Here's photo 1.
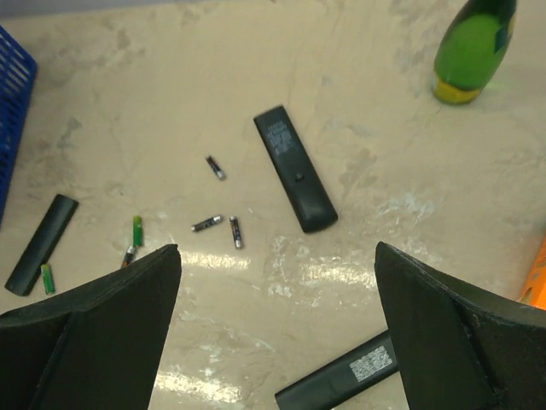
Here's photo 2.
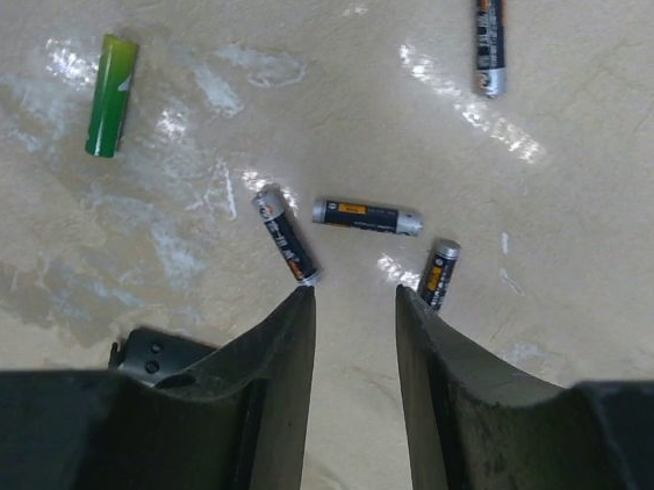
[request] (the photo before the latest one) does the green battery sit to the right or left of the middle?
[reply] Left.
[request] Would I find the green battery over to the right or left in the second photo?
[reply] Left.
